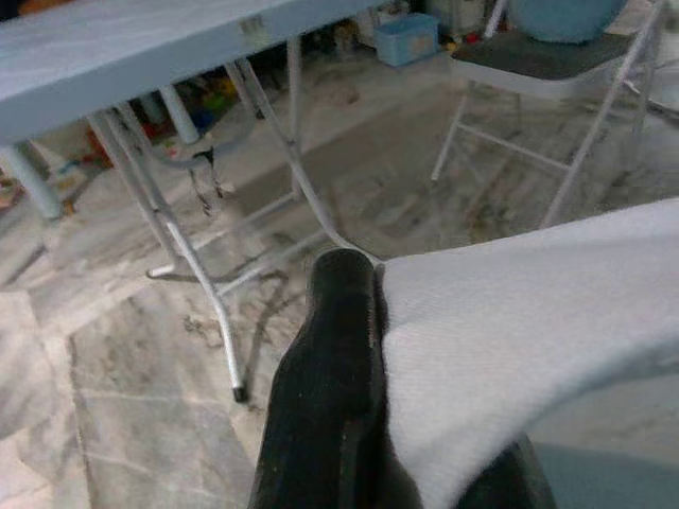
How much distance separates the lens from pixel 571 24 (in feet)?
3.375

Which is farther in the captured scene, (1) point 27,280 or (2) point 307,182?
(1) point 27,280

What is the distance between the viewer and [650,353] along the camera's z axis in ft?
0.240

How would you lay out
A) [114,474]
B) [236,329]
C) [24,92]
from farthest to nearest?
1. [236,329]
2. [114,474]
3. [24,92]

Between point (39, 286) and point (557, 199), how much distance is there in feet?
5.096

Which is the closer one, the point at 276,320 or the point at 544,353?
the point at 544,353

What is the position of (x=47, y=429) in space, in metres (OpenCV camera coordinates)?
(-0.677, 0.405, 0.981)

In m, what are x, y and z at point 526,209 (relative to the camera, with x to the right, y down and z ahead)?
(0.507, -0.120, 1.198)

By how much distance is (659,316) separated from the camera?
0.077 meters

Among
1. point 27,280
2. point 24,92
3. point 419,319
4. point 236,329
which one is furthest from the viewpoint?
point 27,280

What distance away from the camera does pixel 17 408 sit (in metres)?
1.042

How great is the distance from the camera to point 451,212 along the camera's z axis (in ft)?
4.076

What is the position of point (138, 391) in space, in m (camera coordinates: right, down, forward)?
(-0.481, 0.326, 1.006)

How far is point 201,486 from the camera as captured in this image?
821 millimetres

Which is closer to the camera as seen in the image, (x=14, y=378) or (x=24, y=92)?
(x=24, y=92)

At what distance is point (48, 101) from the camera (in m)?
0.425

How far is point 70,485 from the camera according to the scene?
2.882 ft

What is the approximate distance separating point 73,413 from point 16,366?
28.7 centimetres

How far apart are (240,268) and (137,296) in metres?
0.308

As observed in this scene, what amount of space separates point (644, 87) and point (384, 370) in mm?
1353

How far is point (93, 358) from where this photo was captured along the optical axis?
3.635 feet

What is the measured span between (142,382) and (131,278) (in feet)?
1.347

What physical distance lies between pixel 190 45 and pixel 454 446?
20.33 inches
